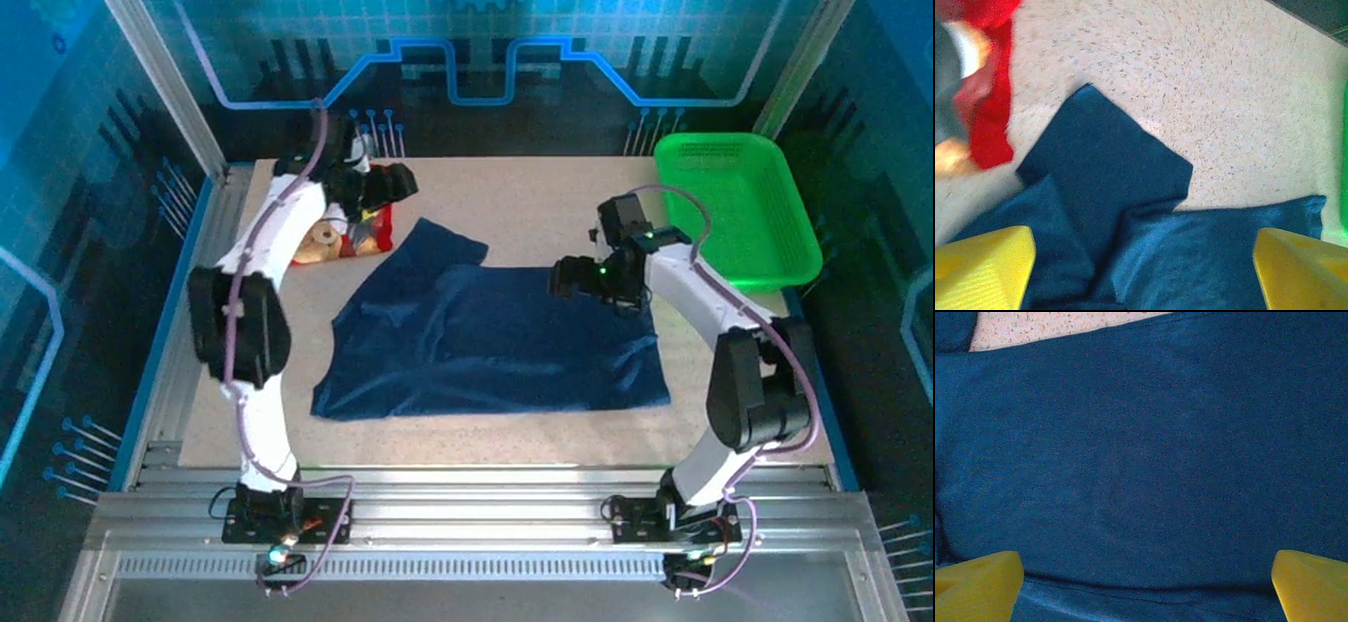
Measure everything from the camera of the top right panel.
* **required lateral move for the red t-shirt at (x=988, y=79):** left
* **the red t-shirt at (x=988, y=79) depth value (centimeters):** 20
